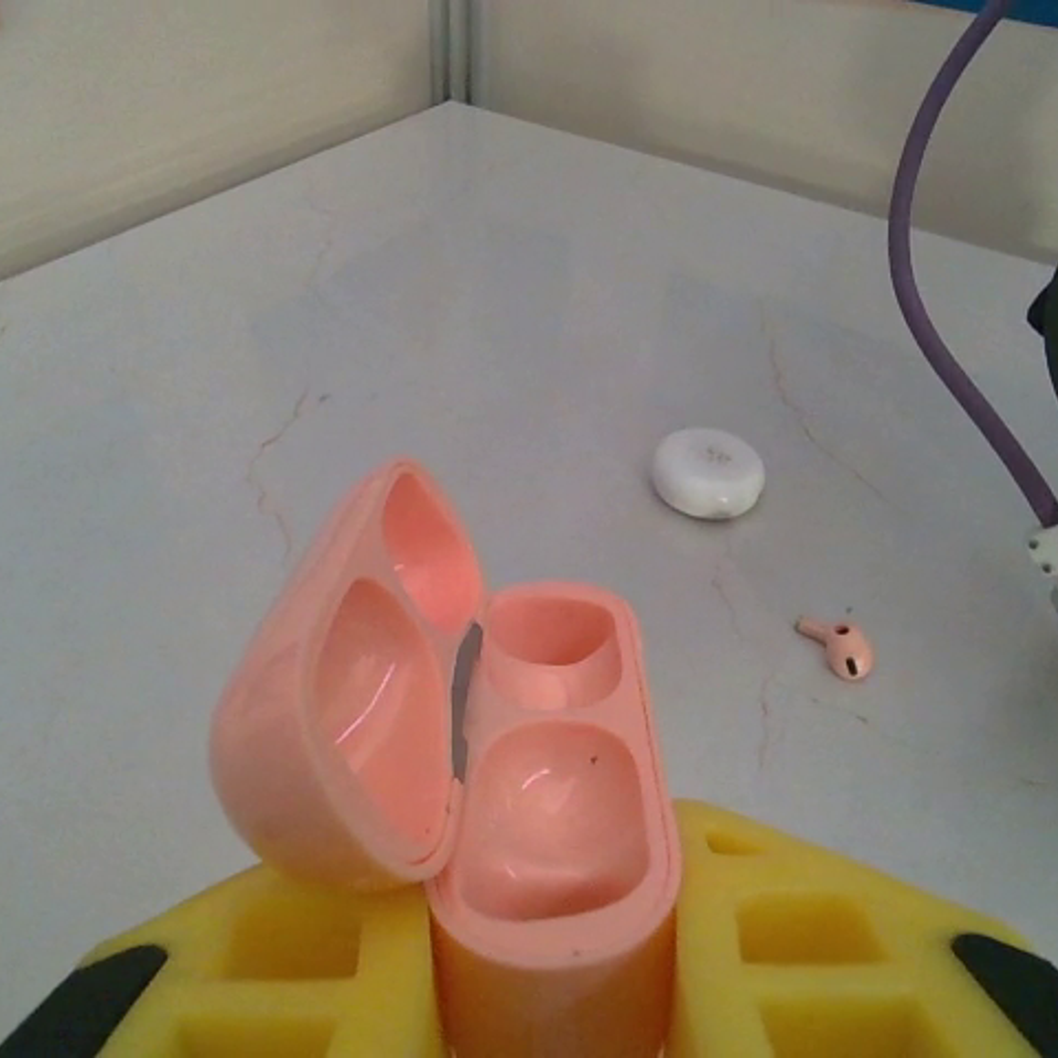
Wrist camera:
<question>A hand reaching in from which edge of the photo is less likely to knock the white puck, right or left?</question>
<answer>left</answer>
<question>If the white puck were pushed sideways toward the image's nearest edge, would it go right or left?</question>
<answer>right</answer>
